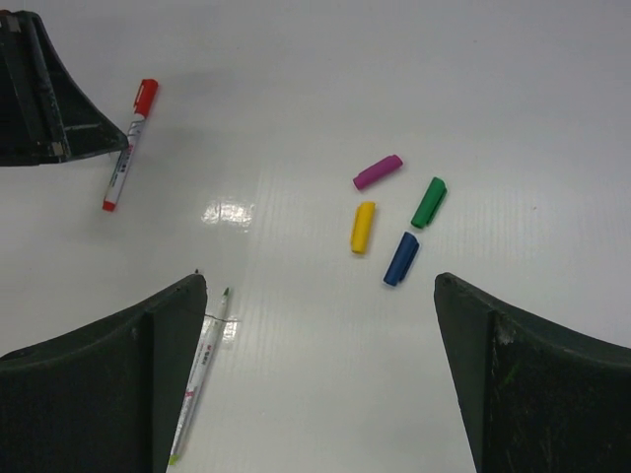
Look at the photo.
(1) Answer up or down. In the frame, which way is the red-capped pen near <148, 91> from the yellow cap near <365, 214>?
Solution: up
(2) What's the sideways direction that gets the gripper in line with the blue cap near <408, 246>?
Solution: right
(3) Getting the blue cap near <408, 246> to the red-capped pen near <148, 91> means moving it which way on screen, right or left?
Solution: left
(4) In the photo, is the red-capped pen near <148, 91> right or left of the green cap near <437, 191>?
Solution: left
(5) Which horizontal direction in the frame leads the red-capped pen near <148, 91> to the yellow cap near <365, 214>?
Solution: right
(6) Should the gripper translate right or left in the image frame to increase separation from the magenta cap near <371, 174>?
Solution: left
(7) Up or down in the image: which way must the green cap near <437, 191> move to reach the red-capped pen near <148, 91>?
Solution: up
